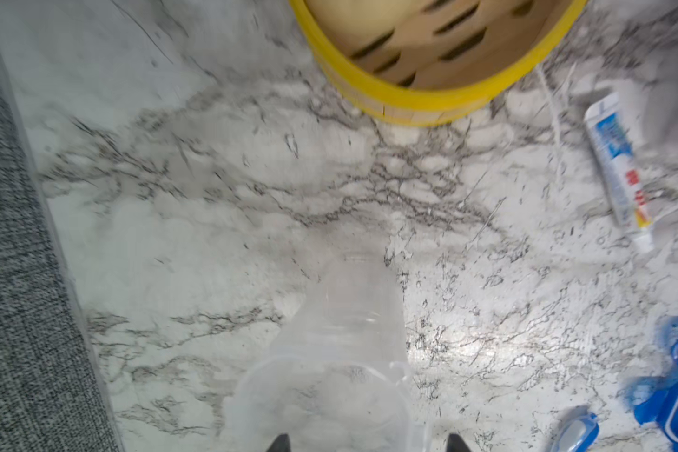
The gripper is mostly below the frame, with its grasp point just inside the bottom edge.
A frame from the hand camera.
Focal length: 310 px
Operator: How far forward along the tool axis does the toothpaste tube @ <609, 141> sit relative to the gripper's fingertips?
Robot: 0.159 m
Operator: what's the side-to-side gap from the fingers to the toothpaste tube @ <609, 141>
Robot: 0.165 m to the right
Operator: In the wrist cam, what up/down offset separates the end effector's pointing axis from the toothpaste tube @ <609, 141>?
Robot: 0.068 m up
